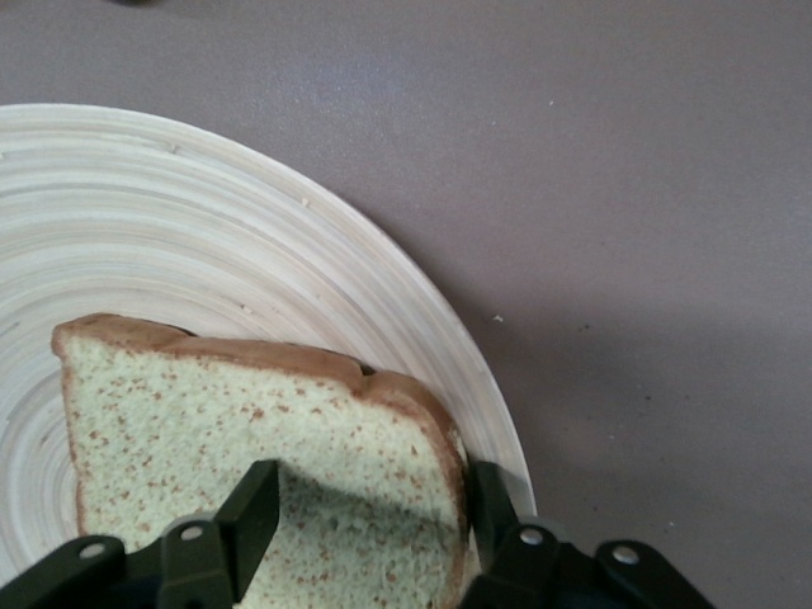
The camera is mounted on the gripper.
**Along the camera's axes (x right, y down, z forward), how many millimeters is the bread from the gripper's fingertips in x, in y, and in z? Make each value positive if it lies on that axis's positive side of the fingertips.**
(-66, -26, -6)

